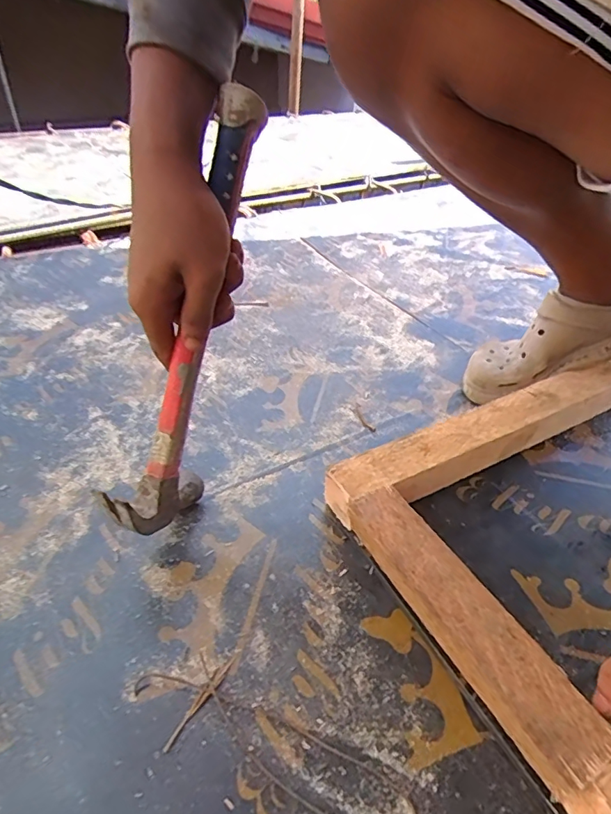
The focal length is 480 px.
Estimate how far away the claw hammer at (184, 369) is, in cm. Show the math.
Edge pixels: (265, 104), (134, 530)
Actual span across the line of sight ≈ 32.5 cm
Span in pixels = √((265 − 134)² + (530 − 104)²) = 446 px
Distance from the camera = focal length × actual span ÷ span in pixels = 480 × 32.5 ÷ 446 = 35.0 cm
